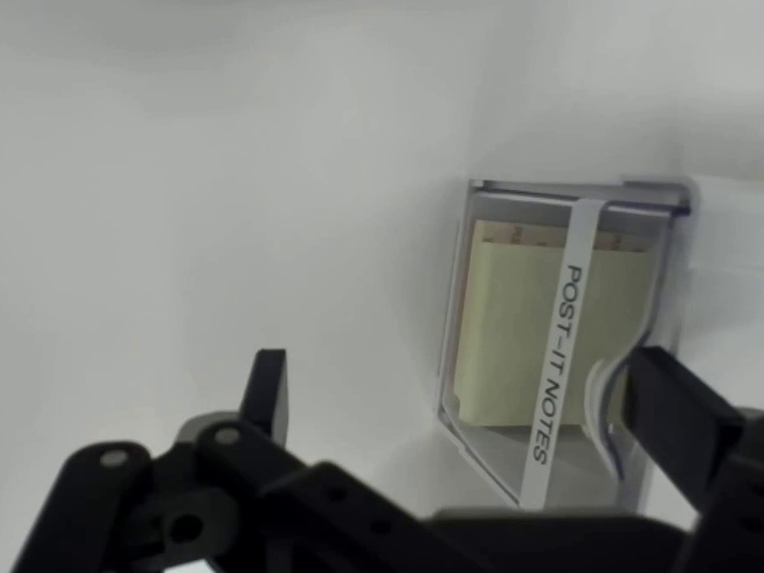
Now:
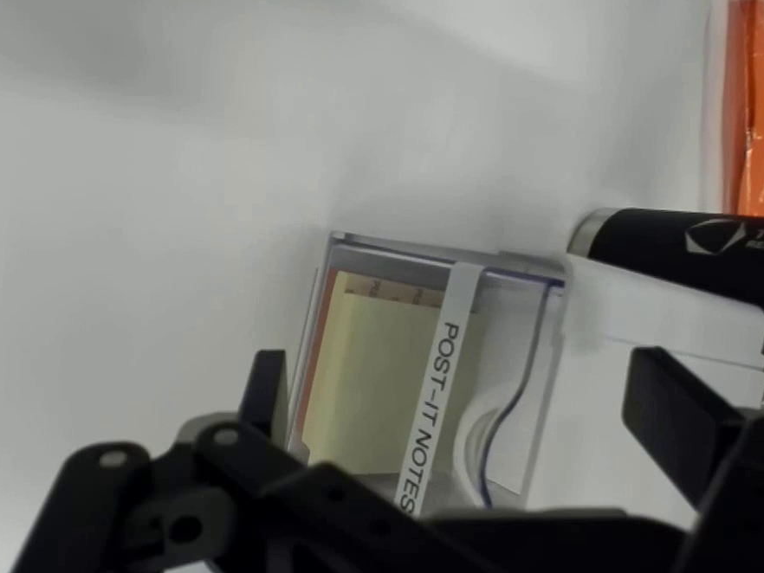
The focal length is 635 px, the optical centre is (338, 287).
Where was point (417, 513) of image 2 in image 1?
[547, 465]
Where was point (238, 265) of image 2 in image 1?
[380, 230]
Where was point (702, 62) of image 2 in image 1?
out of view
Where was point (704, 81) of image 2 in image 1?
out of view
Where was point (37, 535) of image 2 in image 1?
on the gripper
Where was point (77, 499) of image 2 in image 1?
on the gripper
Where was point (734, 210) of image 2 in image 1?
out of view
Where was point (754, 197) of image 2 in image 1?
out of view
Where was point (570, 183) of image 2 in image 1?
out of view
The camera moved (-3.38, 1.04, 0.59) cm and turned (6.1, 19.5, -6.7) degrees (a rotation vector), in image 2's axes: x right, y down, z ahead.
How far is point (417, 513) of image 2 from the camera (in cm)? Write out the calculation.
Same point in image 1: (547, 465)
Lens distortion: small
Without the rotation = (547, 465) rotated by (-6.1, -19.5, 6.7) degrees = (302, 541)
Disparity in x = 302 - 417 = -115 px
Pixels from centre = 302 - 338 = -36 px
Depth = (focal length * move right - pixels from centre * move ahead) / disparity = (635 * (-3.38) - (-36) * 0.59) / (-115) = (-2146.3 - (-21.24)) / (-115) = -2125.06 / (-115) = 18.5 cm
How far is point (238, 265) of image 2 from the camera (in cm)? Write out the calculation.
Same point in image 1: (380, 230)
Lens distortion: small
Without the rotation = (380, 230) rotated by (-6.1, -19.5, 6.7) degrees = (163, 290)
Disparity in x = 163 - 238 = -75 px
Pixels from centre = 163 - 338 = -175 px
Depth = (focal length * move right - pixels from centre * move ahead) / disparity = (635 * (-3.38) - (-175) * 0.59) / (-75) = (-2146.3 - (-103.25)) / (-75) = -2043.05 / (-75) = 27.2 cm
